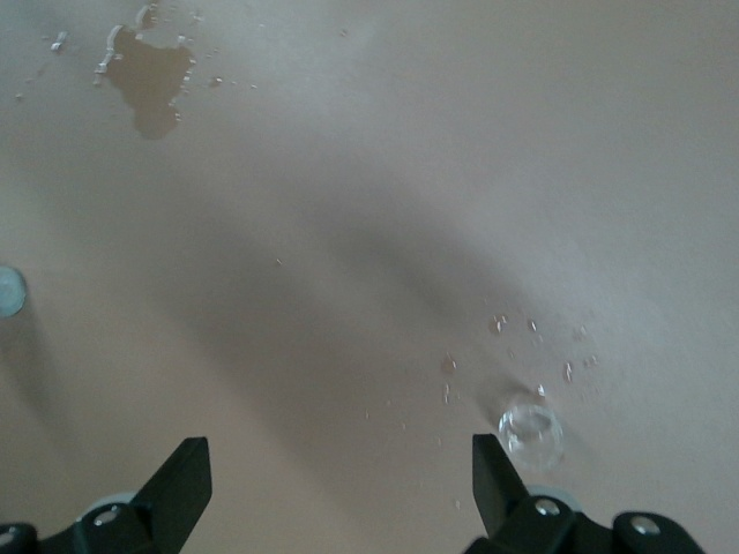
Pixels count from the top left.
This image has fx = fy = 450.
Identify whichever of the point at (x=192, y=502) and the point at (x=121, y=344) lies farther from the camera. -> The point at (x=121, y=344)
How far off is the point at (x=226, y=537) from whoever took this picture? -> About 20.6 in
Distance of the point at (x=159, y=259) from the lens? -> About 21.9 in
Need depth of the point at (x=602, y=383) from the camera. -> About 15.6 in
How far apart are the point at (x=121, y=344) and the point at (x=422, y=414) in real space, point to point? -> About 15.7 in
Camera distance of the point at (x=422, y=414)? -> About 17.7 in
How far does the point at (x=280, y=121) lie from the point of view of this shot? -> About 19.9 in
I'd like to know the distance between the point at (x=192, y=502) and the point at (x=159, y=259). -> About 19.0 in
